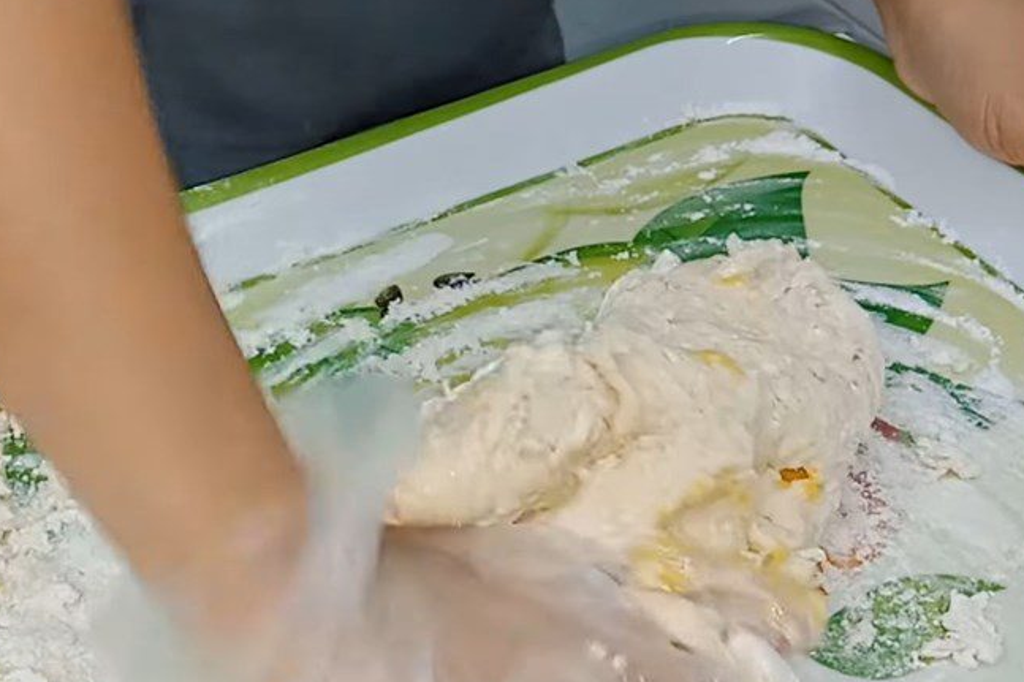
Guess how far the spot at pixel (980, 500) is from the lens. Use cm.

It's 84.3 centimeters away.

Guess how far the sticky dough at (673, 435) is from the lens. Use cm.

It's 79.3 centimeters away.

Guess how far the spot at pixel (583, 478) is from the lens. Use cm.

It's 79.4 centimeters away.

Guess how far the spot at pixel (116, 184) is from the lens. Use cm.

It's 60.2 centimeters away.

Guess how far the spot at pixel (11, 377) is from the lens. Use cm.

It's 61.8 centimeters away.

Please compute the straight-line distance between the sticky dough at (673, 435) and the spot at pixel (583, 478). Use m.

About 0.032 meters, straight-line.

